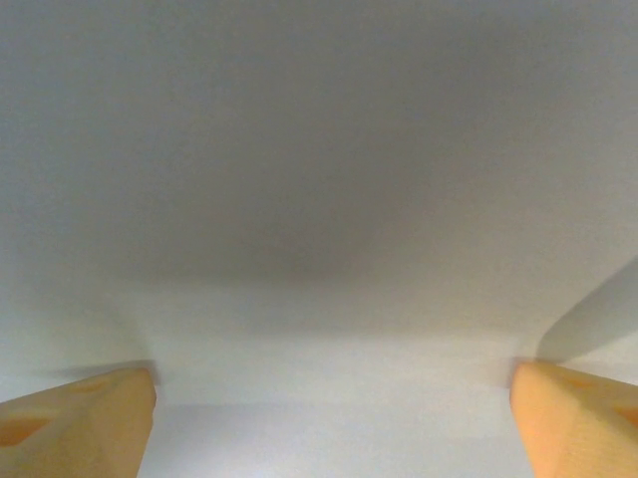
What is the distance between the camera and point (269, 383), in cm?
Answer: 9.9
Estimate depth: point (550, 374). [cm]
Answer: 8.0
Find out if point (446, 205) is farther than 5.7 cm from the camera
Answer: Yep.
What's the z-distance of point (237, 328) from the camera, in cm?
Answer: 9.1
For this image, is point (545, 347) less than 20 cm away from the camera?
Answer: Yep.
